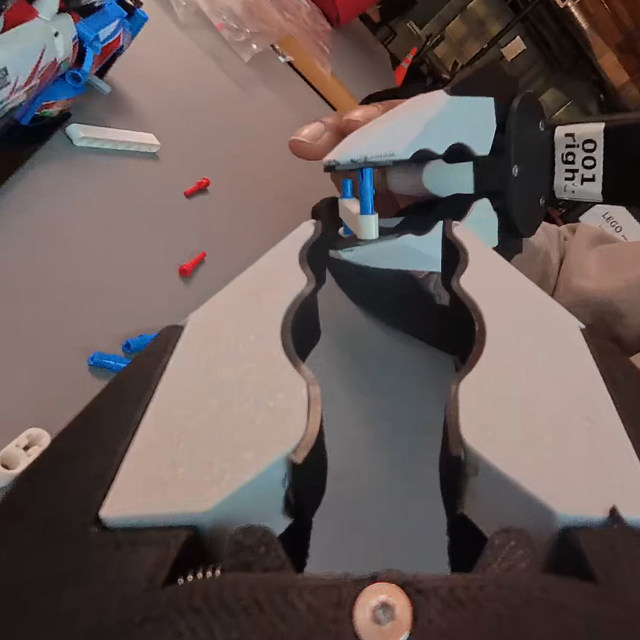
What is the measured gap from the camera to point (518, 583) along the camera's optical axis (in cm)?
5.3

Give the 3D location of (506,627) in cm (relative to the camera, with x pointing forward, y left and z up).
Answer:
(5.0, -1.9, -3.0)

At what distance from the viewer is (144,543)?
0.066m

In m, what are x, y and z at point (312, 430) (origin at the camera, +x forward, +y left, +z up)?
(0.077, 0.000, -0.016)

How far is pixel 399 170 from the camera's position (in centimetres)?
24.1

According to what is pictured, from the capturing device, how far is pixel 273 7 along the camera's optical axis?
48.8 centimetres

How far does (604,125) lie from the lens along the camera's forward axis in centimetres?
22.0

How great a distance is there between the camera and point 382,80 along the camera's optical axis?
3.378 feet

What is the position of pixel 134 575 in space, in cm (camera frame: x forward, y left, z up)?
(6.3, 2.0, -2.8)

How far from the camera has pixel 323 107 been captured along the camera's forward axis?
64.2 cm

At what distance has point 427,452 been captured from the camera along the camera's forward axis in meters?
0.316

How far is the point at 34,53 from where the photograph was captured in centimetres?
19.6
